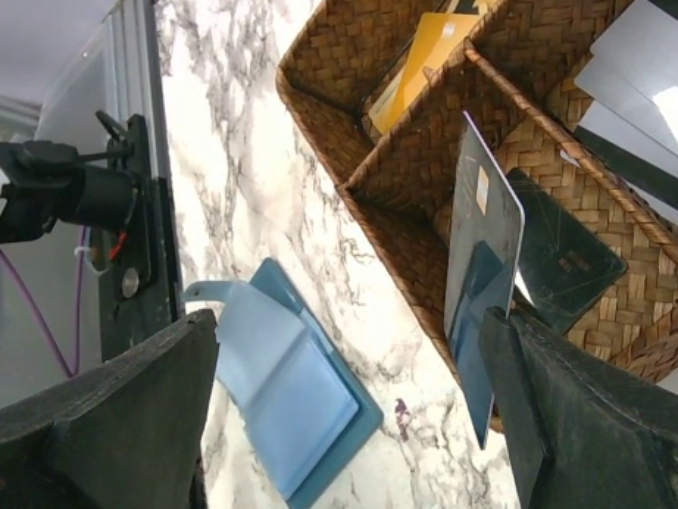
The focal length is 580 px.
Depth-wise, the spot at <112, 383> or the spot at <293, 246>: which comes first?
the spot at <112, 383>
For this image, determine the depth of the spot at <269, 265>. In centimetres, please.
44.6 centimetres
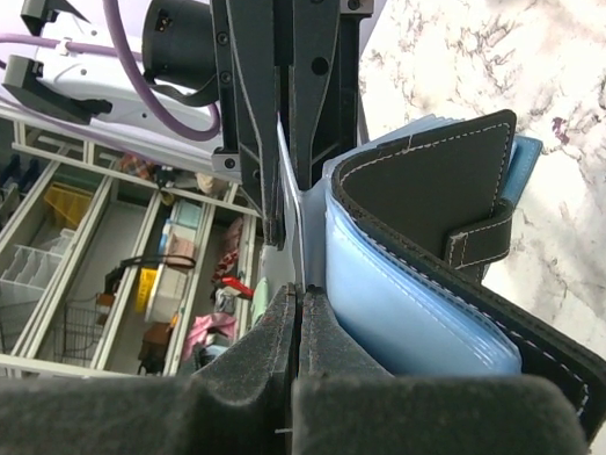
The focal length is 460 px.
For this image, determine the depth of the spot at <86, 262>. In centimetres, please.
257.1 centimetres
